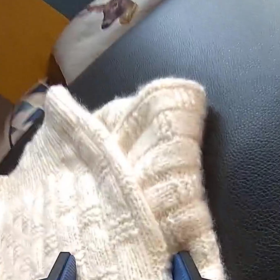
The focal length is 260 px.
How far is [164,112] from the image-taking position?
154mm

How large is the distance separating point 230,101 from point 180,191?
0.288 ft

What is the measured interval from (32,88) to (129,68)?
0.686 metres

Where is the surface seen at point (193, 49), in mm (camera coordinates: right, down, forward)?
(51, -87, 231)

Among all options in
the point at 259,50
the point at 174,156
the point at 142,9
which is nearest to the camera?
the point at 174,156

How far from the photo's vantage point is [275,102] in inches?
6.04

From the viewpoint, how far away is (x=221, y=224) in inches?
5.48

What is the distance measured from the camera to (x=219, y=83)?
193 millimetres

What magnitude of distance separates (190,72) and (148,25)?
132 mm

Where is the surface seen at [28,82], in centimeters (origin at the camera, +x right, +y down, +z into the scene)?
(-39.1, -22.1, 85.1)

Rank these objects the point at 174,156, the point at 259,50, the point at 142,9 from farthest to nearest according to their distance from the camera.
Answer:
the point at 142,9 > the point at 259,50 > the point at 174,156

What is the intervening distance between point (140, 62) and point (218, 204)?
0.187 m

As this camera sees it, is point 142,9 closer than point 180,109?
No

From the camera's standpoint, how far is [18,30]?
0.728 meters

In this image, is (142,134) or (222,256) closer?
(222,256)

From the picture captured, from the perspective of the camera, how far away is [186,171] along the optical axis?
13.4cm

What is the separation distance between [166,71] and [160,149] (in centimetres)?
12.2

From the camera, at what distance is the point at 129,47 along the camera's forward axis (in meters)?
0.312

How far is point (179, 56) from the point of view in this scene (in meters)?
0.239

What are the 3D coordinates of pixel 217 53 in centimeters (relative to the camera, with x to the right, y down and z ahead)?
(6.7, -7.7, 20.9)

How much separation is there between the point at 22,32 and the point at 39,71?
0.513 feet

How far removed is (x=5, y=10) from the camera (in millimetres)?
678
